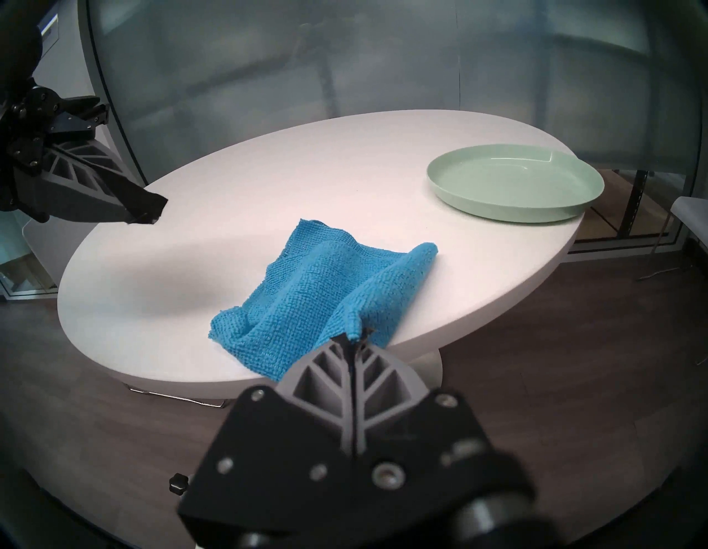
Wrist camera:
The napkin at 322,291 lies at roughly 163 millimeters from the camera.
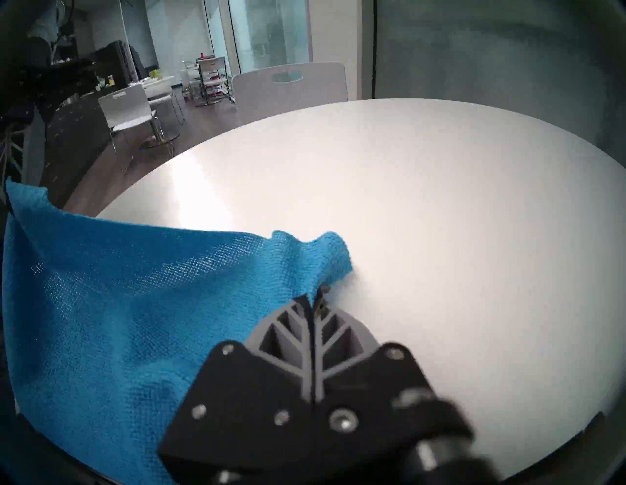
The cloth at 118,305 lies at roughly 129 millimeters from the camera.
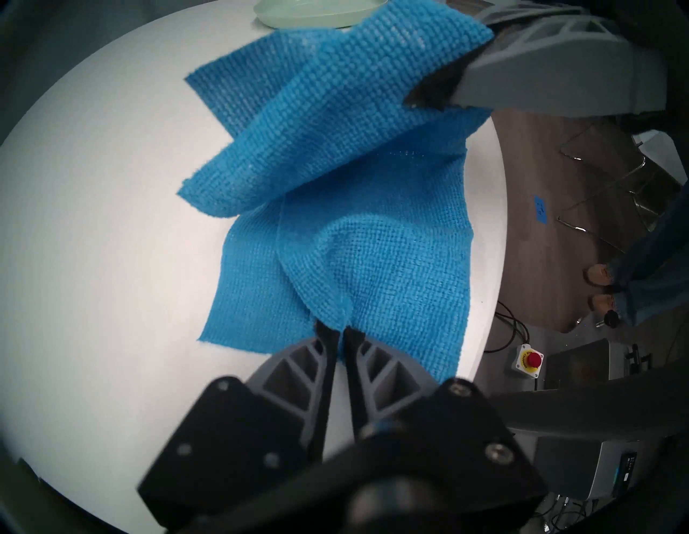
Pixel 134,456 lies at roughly 96 millimeters from the camera.
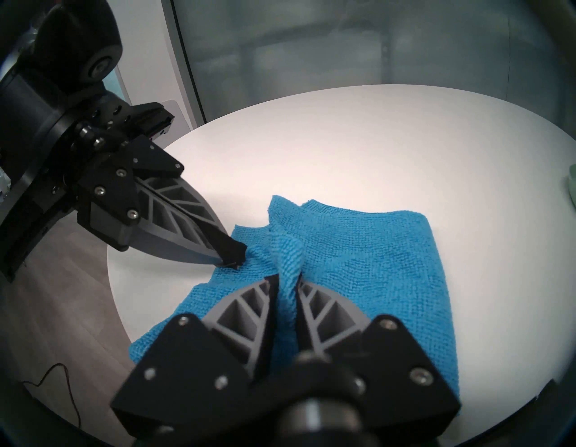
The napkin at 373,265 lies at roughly 127 millimeters from the camera.
